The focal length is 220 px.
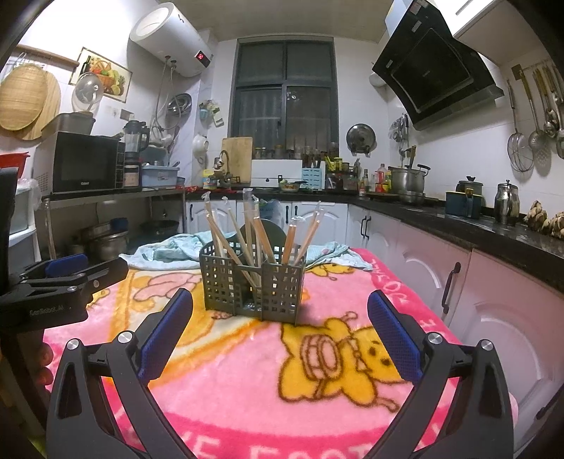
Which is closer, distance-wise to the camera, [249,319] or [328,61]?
[249,319]

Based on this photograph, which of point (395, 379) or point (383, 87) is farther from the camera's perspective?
point (383, 87)

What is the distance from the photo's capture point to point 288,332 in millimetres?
318

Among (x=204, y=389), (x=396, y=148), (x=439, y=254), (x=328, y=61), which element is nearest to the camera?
(x=204, y=389)

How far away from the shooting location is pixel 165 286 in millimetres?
445

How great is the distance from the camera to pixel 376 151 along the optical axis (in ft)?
6.246

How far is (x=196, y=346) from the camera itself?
0.268 metres

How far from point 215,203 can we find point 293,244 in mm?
1420

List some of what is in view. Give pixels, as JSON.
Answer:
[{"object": "chopsticks", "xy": [249, 232]}]

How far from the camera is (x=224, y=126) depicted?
6.651 ft

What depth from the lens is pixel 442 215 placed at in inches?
19.13

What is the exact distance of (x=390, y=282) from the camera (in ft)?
1.552

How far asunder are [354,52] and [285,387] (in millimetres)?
2832

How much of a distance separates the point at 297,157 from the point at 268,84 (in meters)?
0.959

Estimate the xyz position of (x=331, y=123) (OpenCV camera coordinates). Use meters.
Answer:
(0.531, -1.124, 2.012)

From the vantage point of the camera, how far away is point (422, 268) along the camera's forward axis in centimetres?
52.7

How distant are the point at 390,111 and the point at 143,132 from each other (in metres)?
2.184

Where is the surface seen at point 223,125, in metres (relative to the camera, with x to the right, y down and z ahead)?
(-0.592, -1.114, 2.024)
